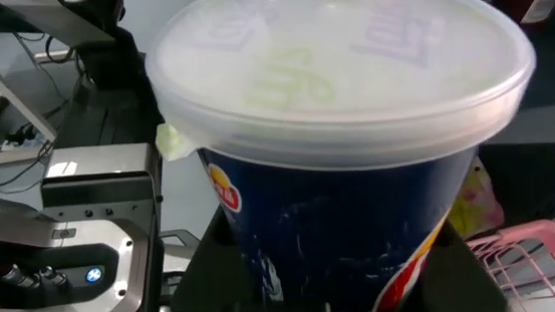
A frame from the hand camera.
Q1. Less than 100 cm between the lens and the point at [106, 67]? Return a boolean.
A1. True

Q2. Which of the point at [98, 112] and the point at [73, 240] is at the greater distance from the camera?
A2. The more distant is the point at [98, 112].

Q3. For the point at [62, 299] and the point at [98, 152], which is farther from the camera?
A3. The point at [98, 152].

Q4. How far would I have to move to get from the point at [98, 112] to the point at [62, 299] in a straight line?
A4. About 25.4 cm, straight-line.

